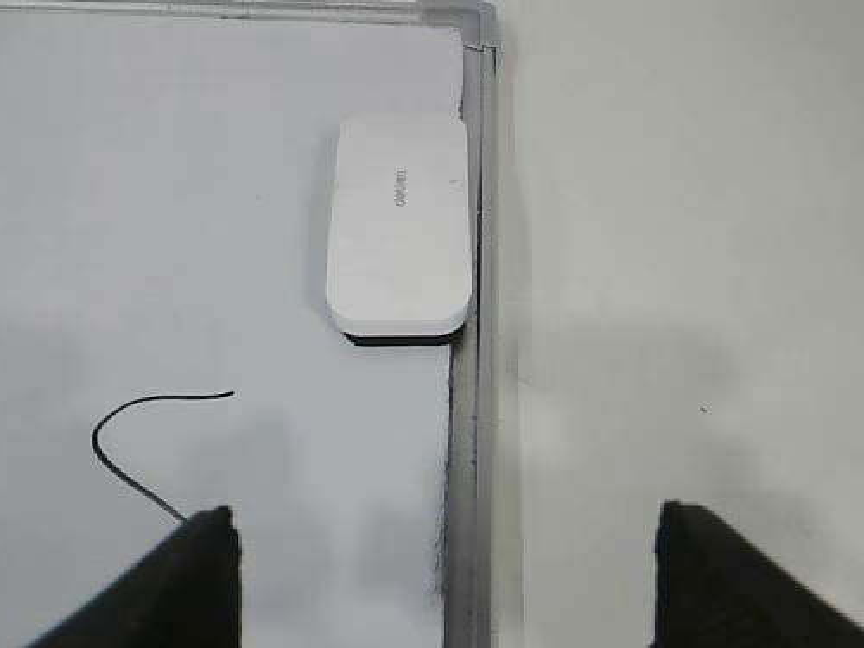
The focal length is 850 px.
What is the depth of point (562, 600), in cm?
30.6
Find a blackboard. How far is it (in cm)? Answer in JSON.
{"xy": [156, 208], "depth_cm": 41.0}
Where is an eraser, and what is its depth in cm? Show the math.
Pixel: (401, 246)
Endpoints: (330, 218), (470, 218)
Span in pixels = 470 - 330 = 140 px
Real span ≈ 6.1 cm
Depth = focal length · real span / span in pixels = 850 · 6.1 / 140 = 37.0 cm
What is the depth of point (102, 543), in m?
0.310
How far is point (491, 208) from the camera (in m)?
0.421
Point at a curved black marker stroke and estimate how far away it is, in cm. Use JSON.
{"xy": [95, 434], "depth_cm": 33.6}
